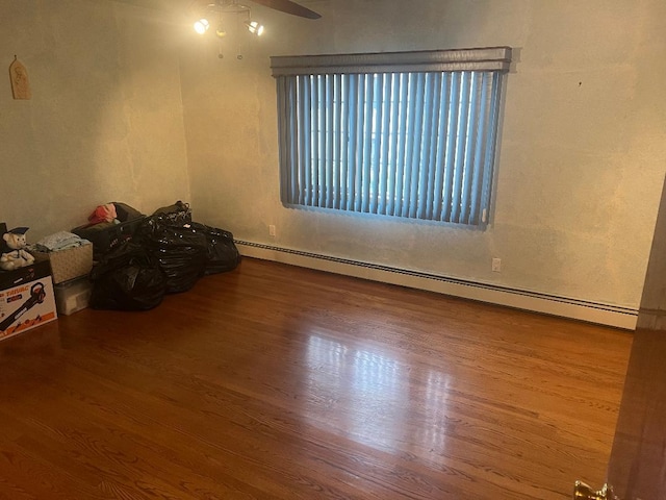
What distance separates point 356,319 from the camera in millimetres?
3707

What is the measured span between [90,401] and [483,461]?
2.07m

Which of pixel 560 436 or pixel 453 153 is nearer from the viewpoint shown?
pixel 560 436

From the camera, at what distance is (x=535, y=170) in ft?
11.7

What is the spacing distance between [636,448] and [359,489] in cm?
154

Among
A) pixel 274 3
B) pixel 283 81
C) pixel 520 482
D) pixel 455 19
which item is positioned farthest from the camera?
pixel 283 81

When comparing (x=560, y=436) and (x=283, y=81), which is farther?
(x=283, y=81)

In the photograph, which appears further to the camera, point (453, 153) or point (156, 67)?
point (156, 67)

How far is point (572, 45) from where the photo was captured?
3.26 m

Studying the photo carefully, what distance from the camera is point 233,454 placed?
2.29 m

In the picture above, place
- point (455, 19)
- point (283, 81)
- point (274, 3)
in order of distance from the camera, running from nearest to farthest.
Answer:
point (274, 3) → point (455, 19) → point (283, 81)

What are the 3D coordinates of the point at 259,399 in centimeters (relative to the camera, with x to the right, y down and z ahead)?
(-41, 82, 270)

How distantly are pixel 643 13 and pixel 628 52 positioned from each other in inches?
9.2

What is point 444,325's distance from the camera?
3.60 m

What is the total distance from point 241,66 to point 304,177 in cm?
120

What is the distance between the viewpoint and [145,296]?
12.5ft

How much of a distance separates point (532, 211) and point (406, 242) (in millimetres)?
1050

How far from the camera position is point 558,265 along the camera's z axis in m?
3.66

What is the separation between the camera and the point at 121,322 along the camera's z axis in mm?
3631

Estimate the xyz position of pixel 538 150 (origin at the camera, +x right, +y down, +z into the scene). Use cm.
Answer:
(148, -72, 353)

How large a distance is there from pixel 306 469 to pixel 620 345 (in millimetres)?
2378

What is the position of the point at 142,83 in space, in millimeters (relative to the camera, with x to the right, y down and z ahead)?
(-1785, -1552, 4570)

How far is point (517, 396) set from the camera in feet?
8.99
